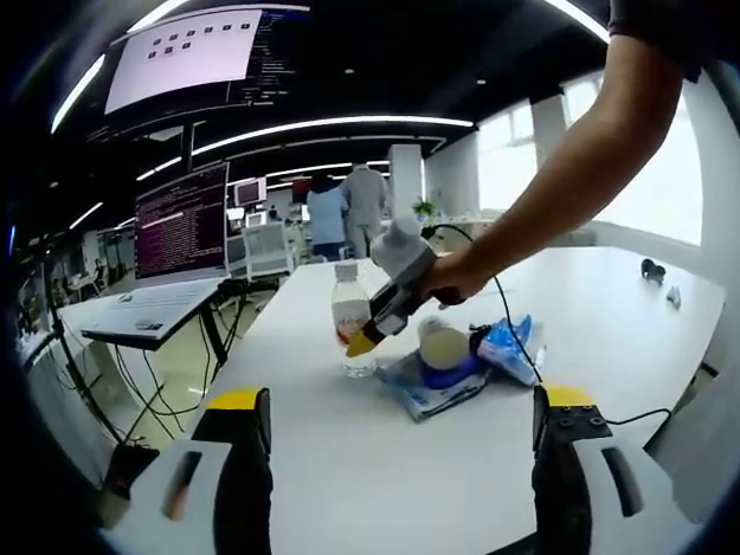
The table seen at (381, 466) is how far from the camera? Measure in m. Maybe 0.211 meters.
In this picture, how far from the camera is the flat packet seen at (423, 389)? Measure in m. It's roughly 0.318 meters from the lens.
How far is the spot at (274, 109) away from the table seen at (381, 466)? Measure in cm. I get 459.5 centimeters.
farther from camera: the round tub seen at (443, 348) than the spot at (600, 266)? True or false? false
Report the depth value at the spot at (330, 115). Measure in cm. Estimated at 379.2 centimeters.
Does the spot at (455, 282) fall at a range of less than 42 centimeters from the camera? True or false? true
